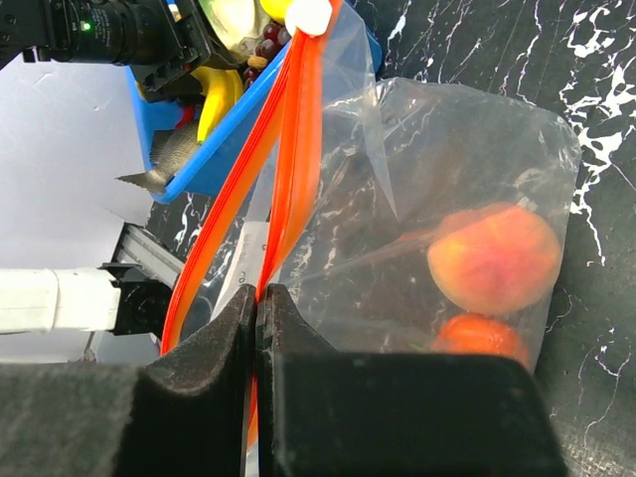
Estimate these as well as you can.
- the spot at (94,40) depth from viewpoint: 14.0 inches
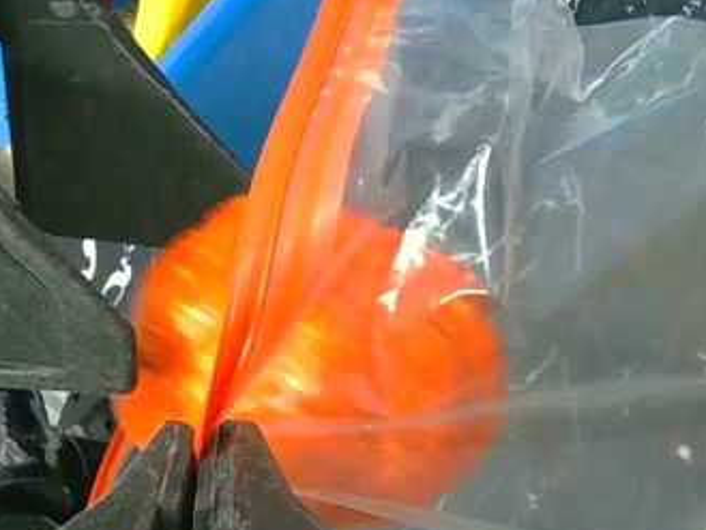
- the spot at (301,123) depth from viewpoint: 6.3 inches
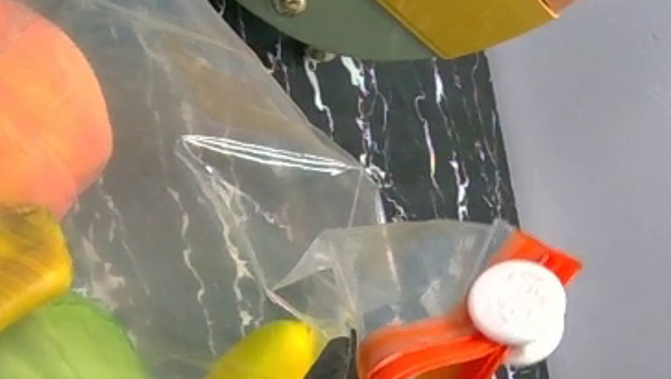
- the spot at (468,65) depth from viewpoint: 30.4 inches
